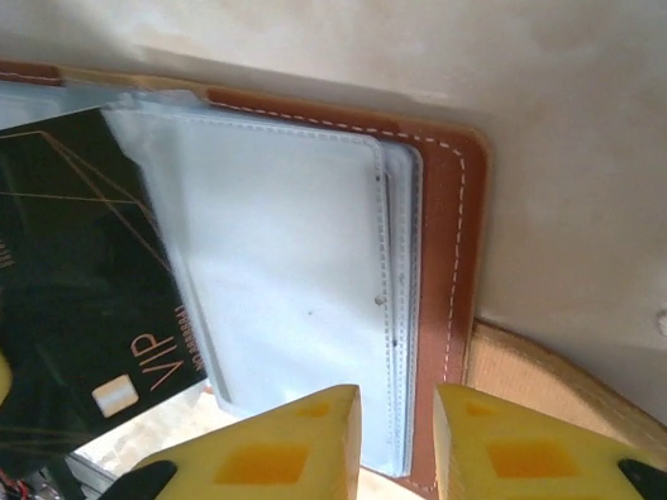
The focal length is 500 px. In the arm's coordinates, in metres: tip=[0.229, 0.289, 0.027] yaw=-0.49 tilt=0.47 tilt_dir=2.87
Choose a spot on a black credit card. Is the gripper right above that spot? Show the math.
Black credit card: at (66, 239)
Where the gripper would land: (427, 356)
Offset right in the image ≈ -0.073 m
Offset up in the image ≈ 0.021 m
Image right, in the arm's axes = (cos(yaw), sin(yaw)) = (cos(-0.49), sin(-0.49)) = (0.882, -0.471)
Image up, in the arm's axes = (-sin(yaw), cos(yaw)) = (0.471, 0.882)
Move = offset right × image right + offset up × image up = -0.073 × (0.882, -0.471) + 0.021 × (0.471, 0.882) = (-0.054, 0.053) m
Goal = tip + move = (0.229, 0.289) + (-0.054, 0.053) = (0.175, 0.342) m
Distance to move = √((-0.054)² + 0.053²) = 0.076 m
Lined up (within 0.02 m)? 0.076 ≥ 0.02, so no
